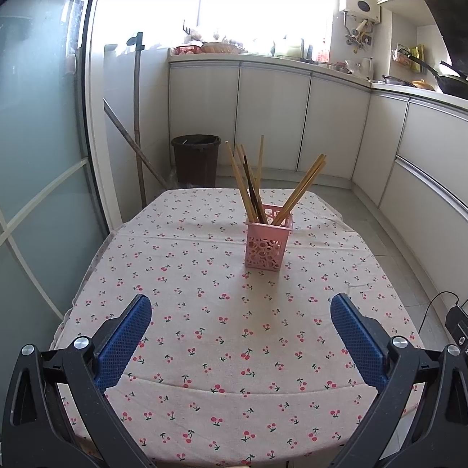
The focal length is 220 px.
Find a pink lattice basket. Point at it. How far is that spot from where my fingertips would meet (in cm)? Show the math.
Where the fingertips would meet: at (241, 293), depth ≈ 13.1 cm
Pink lattice basket: at (265, 239), depth ≈ 37.8 cm
Forward = object depth - fingertip depth = 37.8 - 13.1 = 24.7 cm
Right of the fingertips ≈ 3.9 cm
Down from the fingertips ≈ -2.7 cm
Total distance = sqrt(forward^2 + right^2 + down^2) = sqrt(24.7^2 + 3.9^2 + (-2.7)^2) = 25.2 cm
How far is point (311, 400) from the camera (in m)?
0.221
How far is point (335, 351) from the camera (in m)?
0.280
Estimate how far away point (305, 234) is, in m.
0.504
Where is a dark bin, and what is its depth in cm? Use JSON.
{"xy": [195, 152], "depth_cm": 99.9}
